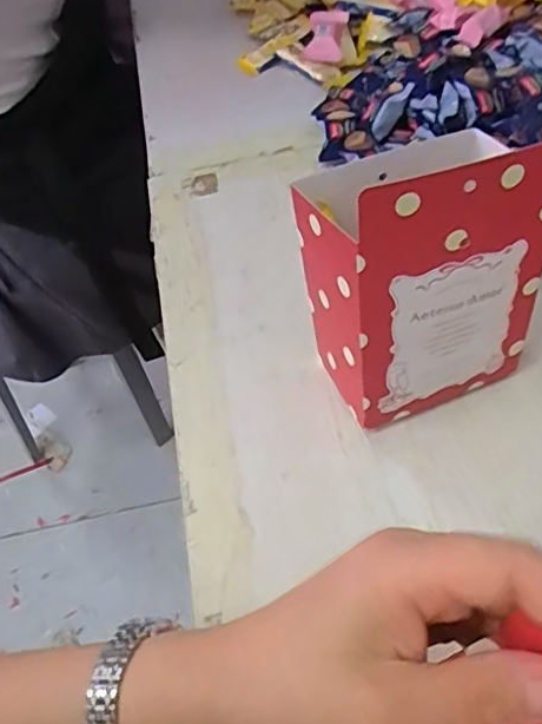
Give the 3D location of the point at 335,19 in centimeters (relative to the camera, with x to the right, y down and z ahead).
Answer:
(5.8, -31.1, 59.2)

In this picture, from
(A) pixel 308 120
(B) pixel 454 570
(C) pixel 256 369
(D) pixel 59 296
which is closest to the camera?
(B) pixel 454 570

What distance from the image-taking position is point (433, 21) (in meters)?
0.526

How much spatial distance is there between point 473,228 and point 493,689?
17.7 cm

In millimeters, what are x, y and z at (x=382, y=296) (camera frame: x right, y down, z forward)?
(50, -29, 294)

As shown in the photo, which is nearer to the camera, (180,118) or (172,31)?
(180,118)

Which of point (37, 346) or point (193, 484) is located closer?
point (193, 484)

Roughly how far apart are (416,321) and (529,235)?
0.063 meters

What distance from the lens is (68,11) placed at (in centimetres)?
65.6

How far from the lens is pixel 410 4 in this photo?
576mm

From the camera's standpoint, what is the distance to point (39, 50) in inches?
26.11

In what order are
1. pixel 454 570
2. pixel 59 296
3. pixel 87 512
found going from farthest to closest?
pixel 87 512 > pixel 59 296 > pixel 454 570

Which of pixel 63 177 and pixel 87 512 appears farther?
pixel 87 512

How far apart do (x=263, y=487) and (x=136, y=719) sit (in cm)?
13.6

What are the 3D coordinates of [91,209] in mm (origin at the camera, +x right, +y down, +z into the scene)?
(-209, -178, 773)

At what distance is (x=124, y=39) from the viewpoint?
28.30 inches

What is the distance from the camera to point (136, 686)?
0.784 ft

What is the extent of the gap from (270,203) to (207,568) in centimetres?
26.4

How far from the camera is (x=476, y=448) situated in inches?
13.87

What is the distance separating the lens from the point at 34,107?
68.9 cm

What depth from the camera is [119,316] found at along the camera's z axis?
2.890 ft

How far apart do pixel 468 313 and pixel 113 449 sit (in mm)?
1018

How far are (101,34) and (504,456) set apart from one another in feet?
2.003
